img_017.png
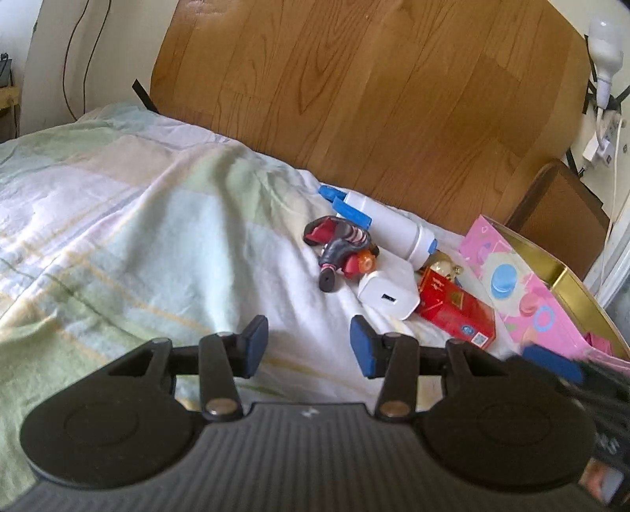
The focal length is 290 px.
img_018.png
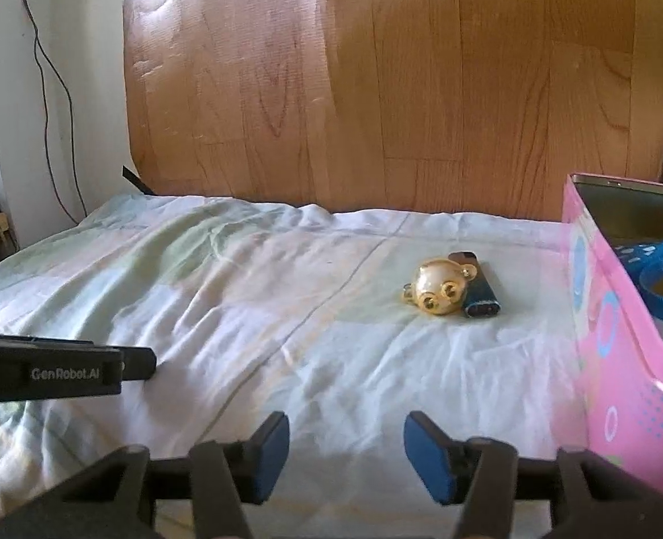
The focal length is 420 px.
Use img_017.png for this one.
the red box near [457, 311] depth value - 9.0 in
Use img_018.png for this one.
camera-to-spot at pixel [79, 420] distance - 7.1 in
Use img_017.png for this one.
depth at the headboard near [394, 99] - 15.4 in
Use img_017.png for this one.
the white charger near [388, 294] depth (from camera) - 8.8 in
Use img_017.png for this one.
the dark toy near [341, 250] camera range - 8.9 in
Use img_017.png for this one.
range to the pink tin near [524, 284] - 10.9 in
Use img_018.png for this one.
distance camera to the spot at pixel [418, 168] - 17.6 in
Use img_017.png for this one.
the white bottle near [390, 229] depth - 11.3 in
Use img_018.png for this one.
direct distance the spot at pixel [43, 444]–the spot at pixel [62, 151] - 27.2 in
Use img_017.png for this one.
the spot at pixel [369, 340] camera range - 4.8 in
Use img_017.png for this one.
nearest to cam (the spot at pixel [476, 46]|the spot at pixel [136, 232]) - the spot at pixel [136, 232]
